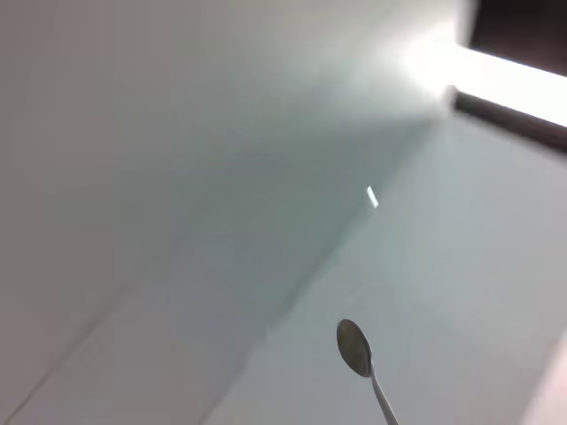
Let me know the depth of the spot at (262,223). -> 0.669 m
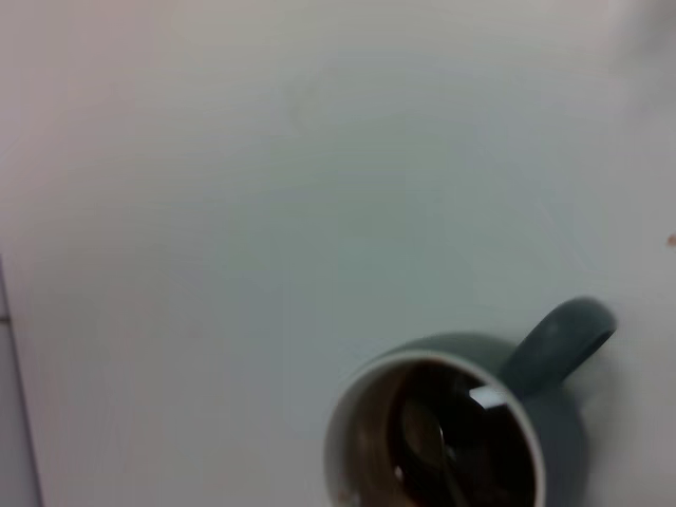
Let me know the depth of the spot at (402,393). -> 0.300 m
